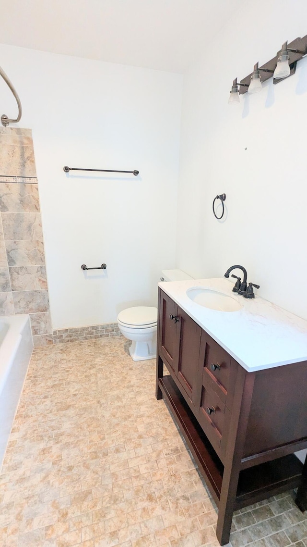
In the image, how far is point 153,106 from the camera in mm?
2330

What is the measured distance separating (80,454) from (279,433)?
1104mm

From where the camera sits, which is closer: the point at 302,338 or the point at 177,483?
the point at 302,338

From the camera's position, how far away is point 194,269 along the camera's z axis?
91.0 inches

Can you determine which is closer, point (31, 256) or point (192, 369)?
point (192, 369)

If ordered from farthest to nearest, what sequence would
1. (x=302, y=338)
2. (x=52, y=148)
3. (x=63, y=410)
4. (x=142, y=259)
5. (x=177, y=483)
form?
(x=142, y=259) → (x=52, y=148) → (x=63, y=410) → (x=177, y=483) → (x=302, y=338)

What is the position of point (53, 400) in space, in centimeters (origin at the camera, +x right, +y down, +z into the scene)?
(-73, 93, 186)

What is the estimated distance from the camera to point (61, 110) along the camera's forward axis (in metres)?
2.11

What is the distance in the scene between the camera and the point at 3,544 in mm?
1071

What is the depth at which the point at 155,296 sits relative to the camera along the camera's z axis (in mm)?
2834

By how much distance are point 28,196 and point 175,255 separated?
1.52 m

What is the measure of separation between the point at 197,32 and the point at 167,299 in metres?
1.84

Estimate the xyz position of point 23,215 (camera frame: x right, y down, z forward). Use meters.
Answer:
(-1.14, -0.51, 2.22)

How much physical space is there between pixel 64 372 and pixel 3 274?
3.42ft

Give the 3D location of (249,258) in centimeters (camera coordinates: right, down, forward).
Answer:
(60, -9, 157)

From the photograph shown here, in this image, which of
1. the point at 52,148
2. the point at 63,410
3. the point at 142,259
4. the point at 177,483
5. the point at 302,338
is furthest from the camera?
the point at 142,259

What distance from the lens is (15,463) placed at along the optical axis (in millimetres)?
1405

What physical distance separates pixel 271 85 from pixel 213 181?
68 cm

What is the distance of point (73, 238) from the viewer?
240cm

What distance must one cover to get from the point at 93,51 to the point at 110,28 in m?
0.33

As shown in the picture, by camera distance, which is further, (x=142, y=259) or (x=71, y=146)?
(x=142, y=259)

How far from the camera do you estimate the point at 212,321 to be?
3.79ft

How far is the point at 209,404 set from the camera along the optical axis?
116cm
